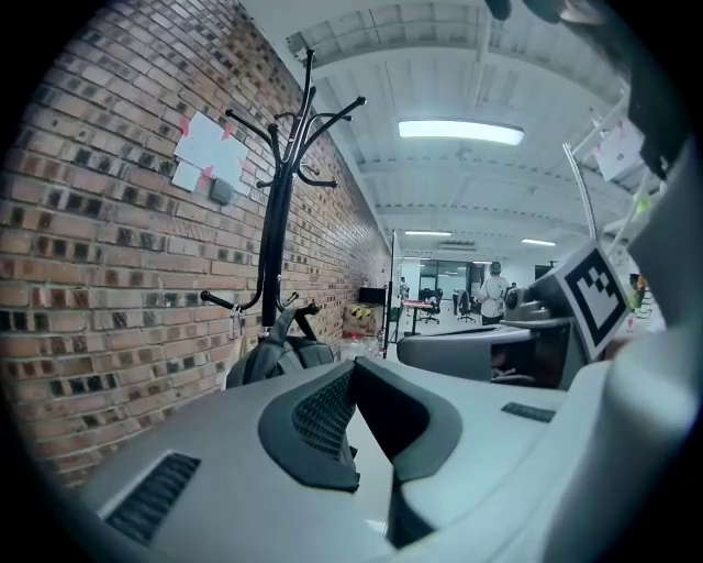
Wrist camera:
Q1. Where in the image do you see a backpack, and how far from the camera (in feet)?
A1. 279,356, 0.8 ft

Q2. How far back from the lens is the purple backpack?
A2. This photo doesn't show any purple backpack.

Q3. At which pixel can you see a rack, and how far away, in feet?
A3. 279,220, 1.1 ft

